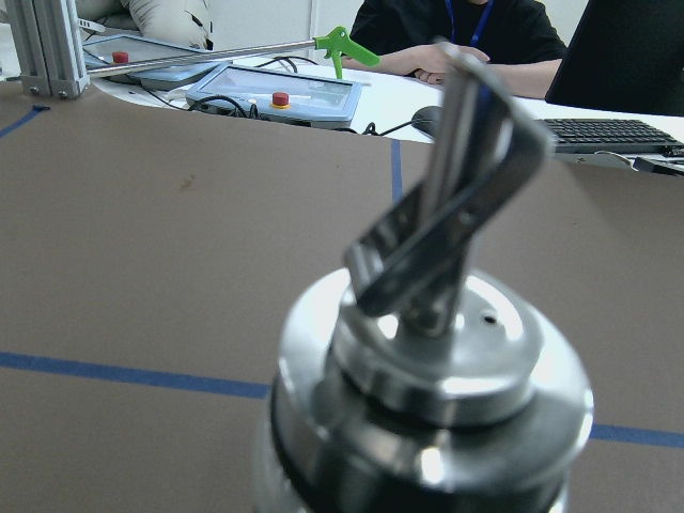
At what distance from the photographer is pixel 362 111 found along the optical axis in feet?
3.22

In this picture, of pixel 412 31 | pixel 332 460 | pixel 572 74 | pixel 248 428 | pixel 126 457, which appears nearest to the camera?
pixel 332 460

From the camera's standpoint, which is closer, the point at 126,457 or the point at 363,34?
the point at 126,457

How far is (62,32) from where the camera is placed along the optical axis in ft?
1.74

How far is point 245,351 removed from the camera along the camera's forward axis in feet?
0.98

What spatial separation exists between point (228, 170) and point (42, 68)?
265mm

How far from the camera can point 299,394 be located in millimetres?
73

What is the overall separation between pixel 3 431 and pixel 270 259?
19.5 centimetres

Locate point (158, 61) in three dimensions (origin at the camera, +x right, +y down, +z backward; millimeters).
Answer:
(-347, -364, -928)

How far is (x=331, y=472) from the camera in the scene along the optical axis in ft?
0.23

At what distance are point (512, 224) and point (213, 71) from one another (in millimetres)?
746

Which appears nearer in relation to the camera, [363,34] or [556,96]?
[556,96]

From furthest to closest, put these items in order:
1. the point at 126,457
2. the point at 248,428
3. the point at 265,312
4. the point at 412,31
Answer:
the point at 412,31
the point at 265,312
the point at 248,428
the point at 126,457

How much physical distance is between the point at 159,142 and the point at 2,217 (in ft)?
0.59

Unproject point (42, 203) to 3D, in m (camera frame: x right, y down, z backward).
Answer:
(-0.244, -0.042, -0.401)

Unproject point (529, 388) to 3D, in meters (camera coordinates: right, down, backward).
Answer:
(0.027, 0.020, -0.073)

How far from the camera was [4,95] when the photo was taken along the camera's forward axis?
22.43 inches

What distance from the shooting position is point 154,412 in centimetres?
25.6

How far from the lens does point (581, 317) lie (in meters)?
0.36

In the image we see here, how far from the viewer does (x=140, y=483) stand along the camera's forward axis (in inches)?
8.87

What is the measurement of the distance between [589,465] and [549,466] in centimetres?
23.3

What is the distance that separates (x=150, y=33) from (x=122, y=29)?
24.1 centimetres
